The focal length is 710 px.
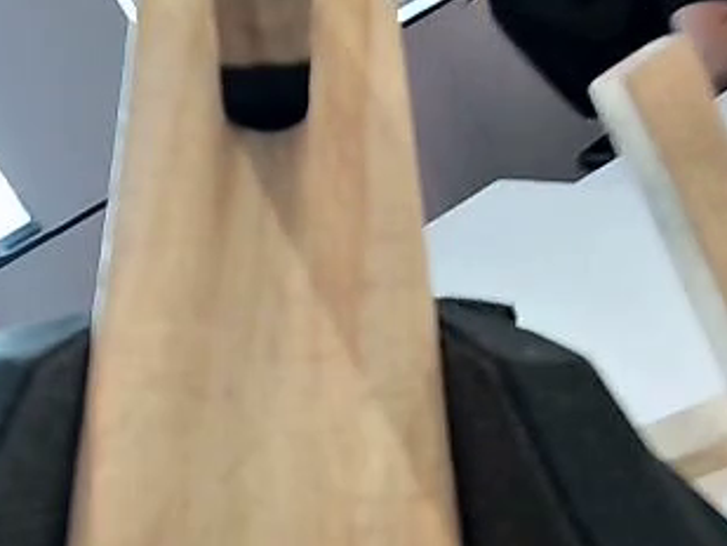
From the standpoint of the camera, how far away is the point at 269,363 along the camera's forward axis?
8.0 cm

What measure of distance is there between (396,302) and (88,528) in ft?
0.14

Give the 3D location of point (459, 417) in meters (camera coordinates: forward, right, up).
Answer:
(0.080, 0.010, -0.016)

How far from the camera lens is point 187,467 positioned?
7.3cm

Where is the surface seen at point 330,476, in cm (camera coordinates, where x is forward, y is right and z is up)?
(7.5, -0.3, -2.2)

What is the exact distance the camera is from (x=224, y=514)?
7.2cm

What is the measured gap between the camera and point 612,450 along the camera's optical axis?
0.07 m

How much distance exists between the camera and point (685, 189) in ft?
0.98

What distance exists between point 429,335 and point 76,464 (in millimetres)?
43

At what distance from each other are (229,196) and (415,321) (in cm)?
2.7

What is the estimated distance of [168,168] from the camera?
8.8cm

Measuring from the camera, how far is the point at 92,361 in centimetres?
7.8

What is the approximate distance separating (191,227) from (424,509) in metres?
0.04

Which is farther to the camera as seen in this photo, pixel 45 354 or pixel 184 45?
pixel 184 45

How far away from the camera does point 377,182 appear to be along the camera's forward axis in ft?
0.30

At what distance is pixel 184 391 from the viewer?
7.7cm

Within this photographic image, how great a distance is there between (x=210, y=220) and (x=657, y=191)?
255mm

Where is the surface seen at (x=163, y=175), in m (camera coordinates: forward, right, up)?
(0.088, -0.025, 0.012)
